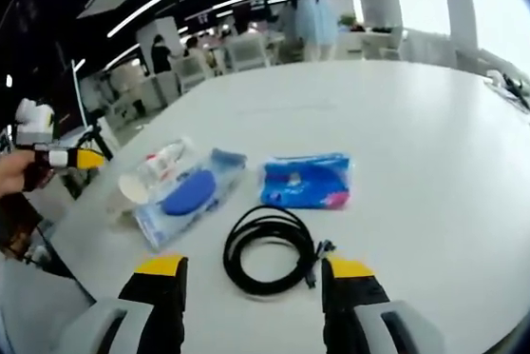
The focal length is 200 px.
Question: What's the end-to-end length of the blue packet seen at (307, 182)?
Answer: Maybe 13.2 centimetres.

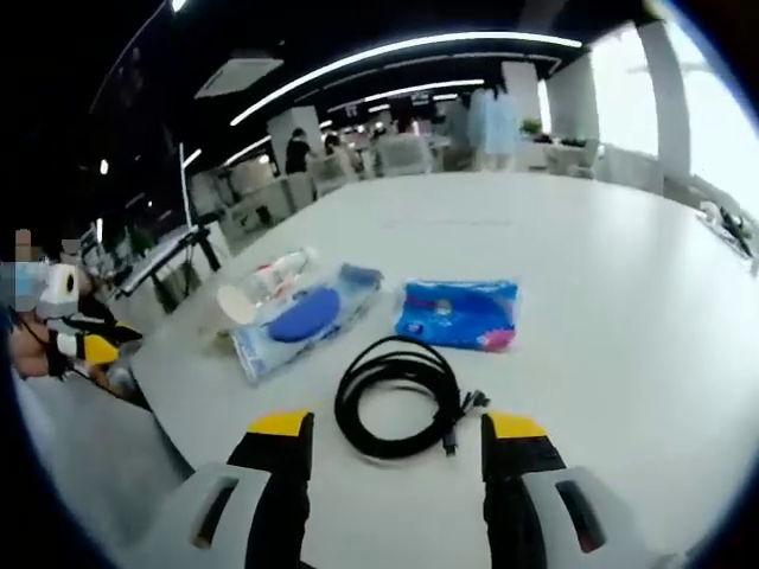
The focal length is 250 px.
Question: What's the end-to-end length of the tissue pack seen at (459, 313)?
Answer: Maybe 12.9 centimetres.

